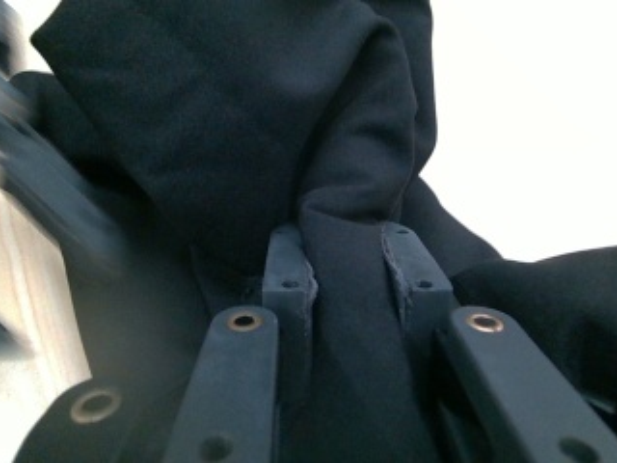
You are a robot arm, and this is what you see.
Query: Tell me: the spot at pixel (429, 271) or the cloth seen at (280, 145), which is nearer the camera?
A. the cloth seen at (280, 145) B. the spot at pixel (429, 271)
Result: B
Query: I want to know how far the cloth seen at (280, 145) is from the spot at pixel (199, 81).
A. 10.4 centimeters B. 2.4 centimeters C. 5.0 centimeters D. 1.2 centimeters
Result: B
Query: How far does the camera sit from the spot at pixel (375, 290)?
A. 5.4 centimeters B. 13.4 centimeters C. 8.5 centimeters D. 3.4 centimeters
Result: C
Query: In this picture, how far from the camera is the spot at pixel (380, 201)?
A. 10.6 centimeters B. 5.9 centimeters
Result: A
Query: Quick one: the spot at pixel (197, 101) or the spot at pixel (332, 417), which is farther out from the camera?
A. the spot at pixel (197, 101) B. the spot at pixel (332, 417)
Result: A
